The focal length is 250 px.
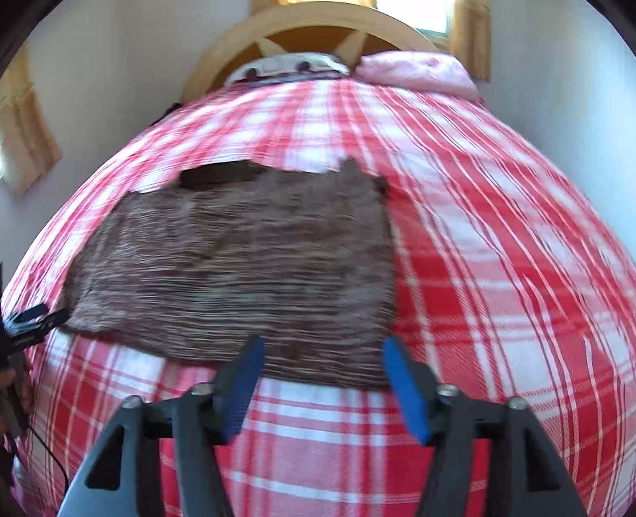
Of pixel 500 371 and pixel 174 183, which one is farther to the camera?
pixel 174 183

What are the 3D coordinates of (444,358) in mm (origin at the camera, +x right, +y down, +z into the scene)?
(86, 67, 146)

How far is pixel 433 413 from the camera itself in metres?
0.06

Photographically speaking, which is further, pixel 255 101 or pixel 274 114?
pixel 255 101

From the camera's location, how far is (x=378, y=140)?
16.88 inches

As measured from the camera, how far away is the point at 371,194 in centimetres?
25.7

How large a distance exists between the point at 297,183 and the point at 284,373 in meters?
0.23

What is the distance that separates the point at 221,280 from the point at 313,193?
0.14 m

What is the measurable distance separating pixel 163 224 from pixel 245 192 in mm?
114

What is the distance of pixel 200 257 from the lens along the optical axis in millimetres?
226

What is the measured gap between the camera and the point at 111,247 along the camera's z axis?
26.4cm

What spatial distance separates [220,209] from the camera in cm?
28.2

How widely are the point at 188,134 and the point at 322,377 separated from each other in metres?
0.75

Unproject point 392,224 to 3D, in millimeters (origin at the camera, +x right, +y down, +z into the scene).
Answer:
(78, -36, 256)

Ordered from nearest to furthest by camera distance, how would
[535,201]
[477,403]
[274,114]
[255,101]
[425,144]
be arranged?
[477,403] < [535,201] < [425,144] < [274,114] < [255,101]

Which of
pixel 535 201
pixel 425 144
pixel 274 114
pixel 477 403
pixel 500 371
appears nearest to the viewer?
pixel 477 403

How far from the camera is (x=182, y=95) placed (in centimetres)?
138.9

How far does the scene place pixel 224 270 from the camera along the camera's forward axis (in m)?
0.22

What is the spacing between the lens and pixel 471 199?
0.962ft

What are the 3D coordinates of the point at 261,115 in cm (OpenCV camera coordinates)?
(-15.9, -40.1, 61.8)

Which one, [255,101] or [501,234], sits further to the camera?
[255,101]

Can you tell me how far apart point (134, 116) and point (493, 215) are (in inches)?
92.42
